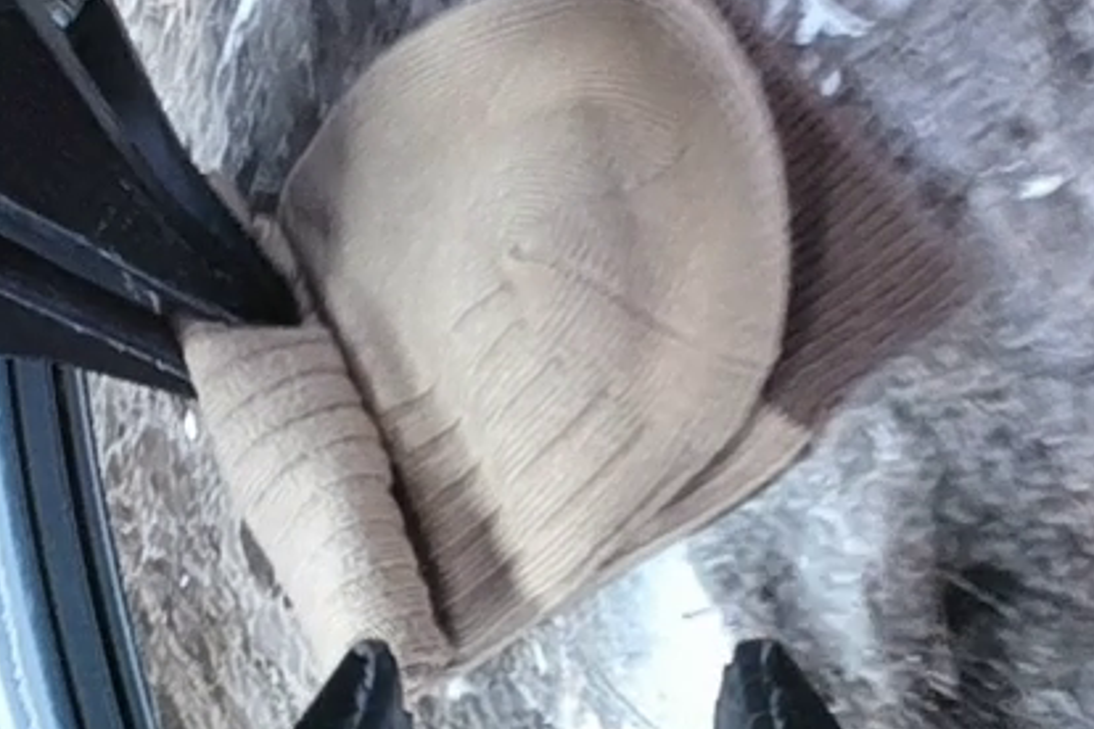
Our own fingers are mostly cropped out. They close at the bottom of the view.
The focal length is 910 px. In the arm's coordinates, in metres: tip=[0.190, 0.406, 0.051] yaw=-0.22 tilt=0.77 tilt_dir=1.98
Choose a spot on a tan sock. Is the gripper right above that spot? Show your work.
Tan sock: pixel (561, 244)
Where the gripper would land: (725, 603)
Gap right in the picture ≈ -0.017 m
Gap up in the picture ≈ 0.047 m
Picture right, in the arm's axes = (cos(yaw), sin(yaw)) = (cos(-0.22), sin(-0.22)) = (0.976, -0.218)
Picture up, in the arm's axes = (-sin(yaw), cos(yaw)) = (0.218, 0.976)
Move = gap right × picture right + gap up × picture up = -0.017 × (0.976, -0.218) + 0.047 × (0.218, 0.976) = (-0.006, 0.050) m
New position = tip + move = (0.190, 0.406) + (-0.006, 0.050) = (0.184, 0.456) m
Length of the move = √((-0.006)² + 0.050²) = 0.050 m
Lined up (within 0.02 m)? 0.050 ≥ 0.02, so no
